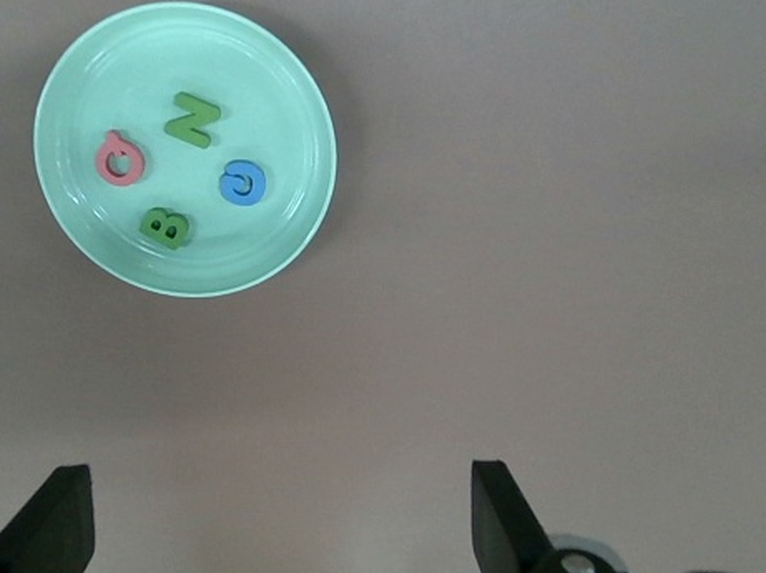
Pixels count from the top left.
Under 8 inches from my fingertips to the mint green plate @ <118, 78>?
No
